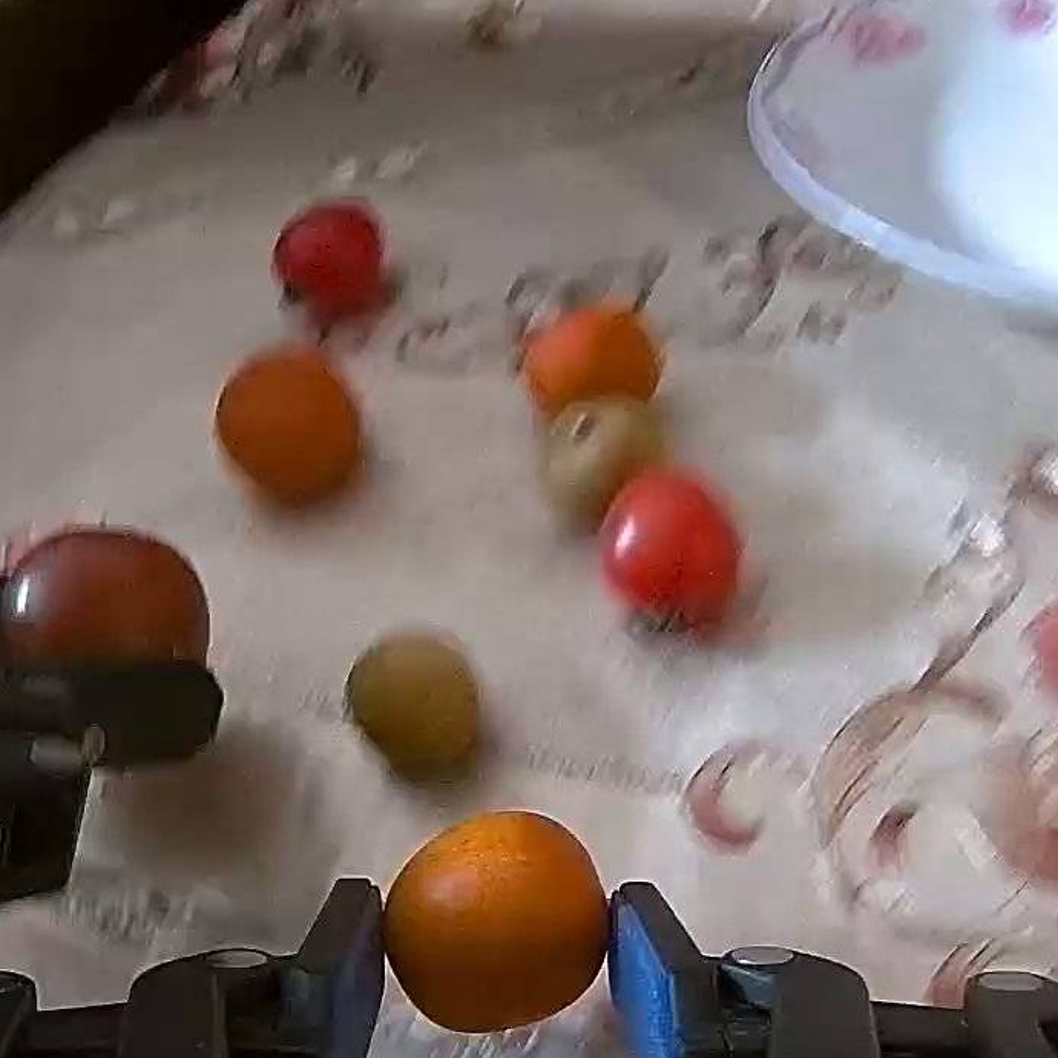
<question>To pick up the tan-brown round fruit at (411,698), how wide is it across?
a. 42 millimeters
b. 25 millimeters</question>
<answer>b</answer>
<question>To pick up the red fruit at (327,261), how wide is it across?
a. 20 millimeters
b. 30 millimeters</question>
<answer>b</answer>
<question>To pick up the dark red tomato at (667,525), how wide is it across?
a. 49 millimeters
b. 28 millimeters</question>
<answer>b</answer>
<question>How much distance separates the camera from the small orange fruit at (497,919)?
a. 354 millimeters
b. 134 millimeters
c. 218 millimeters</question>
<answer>b</answer>
